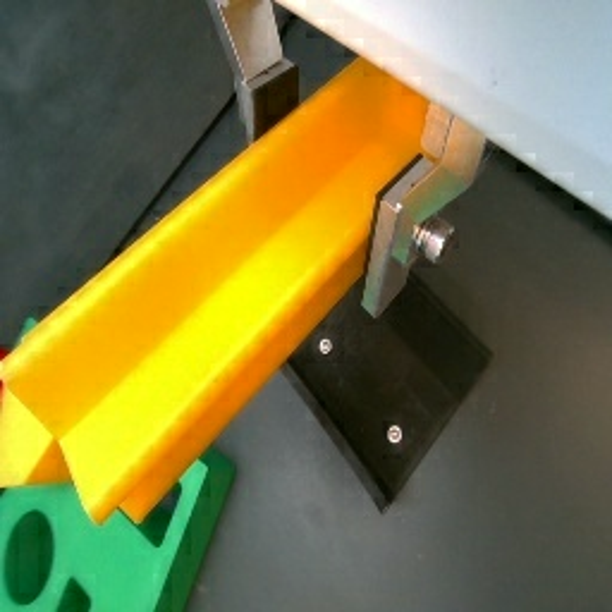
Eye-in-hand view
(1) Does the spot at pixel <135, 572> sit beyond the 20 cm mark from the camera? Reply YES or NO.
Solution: YES
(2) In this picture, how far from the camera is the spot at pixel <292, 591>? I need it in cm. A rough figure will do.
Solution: 29 cm
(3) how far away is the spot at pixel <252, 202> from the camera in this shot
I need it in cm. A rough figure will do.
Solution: 14 cm
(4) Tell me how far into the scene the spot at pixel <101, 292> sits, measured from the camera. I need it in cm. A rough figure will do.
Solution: 11 cm
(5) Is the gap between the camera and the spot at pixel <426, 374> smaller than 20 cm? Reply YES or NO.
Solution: NO
